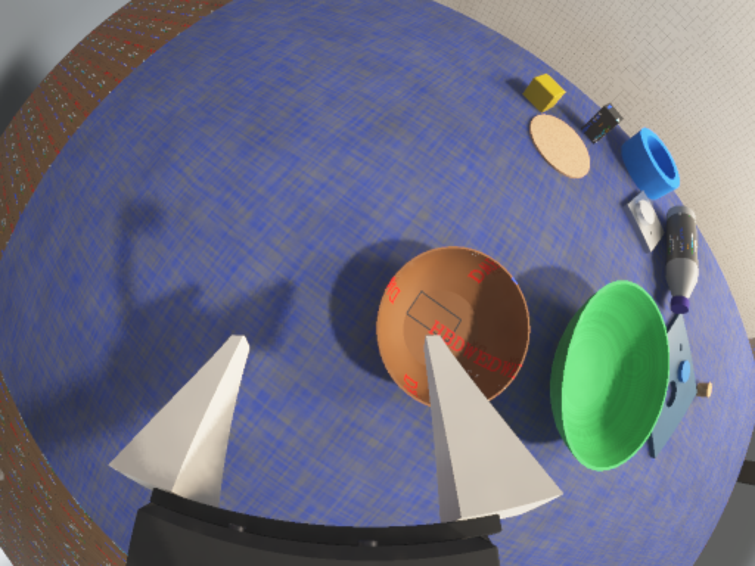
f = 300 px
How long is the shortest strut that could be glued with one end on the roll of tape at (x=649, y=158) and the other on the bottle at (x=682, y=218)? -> Roughly 2.2cm
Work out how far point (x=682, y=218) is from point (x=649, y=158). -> Roughly 10.1cm
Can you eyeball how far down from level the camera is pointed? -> Roughly 78°
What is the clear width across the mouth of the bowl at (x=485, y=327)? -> Roughly 11.1cm
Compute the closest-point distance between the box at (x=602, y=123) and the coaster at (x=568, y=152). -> Roughly 2.5cm
